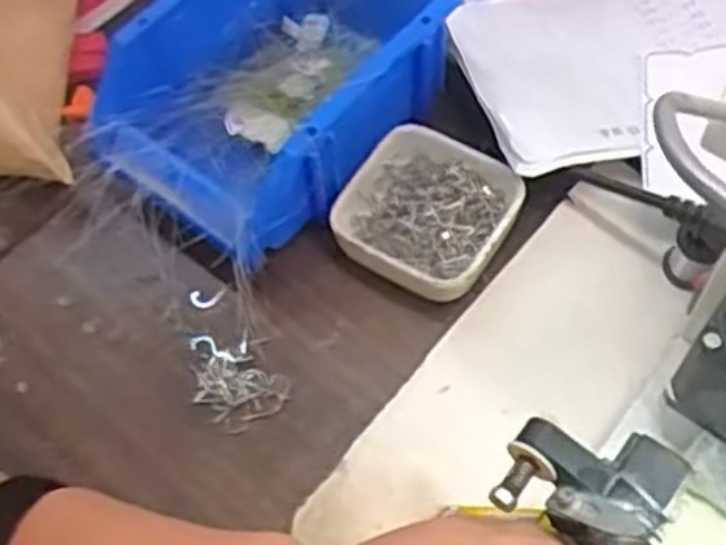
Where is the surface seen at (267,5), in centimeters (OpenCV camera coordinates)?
(-5.2, -14.7, 54.2)

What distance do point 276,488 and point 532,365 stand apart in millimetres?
138

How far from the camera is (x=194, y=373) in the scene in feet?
1.58

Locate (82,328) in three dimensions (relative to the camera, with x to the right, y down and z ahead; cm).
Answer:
(-14.3, 2.9, 50.0)

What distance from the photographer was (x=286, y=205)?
46.5 centimetres

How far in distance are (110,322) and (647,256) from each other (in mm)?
284

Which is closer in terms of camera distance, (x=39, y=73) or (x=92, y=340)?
(x=92, y=340)

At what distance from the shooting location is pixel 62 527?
381 millimetres

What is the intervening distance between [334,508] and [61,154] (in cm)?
23.3

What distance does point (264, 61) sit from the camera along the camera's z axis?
564 mm

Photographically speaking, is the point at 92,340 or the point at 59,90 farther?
the point at 59,90

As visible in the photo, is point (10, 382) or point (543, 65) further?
point (543, 65)

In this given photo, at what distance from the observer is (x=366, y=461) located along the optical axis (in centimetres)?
45.0

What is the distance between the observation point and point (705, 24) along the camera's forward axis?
555mm

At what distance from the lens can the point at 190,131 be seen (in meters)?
0.52

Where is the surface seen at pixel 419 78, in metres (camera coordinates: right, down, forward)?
(0.030, -0.102, 0.506)

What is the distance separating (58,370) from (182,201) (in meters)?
0.10

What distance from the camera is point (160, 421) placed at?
0.47 m

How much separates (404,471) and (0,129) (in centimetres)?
26.7

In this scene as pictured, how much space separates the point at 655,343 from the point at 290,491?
195mm

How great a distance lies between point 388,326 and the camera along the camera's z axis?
48.9 cm
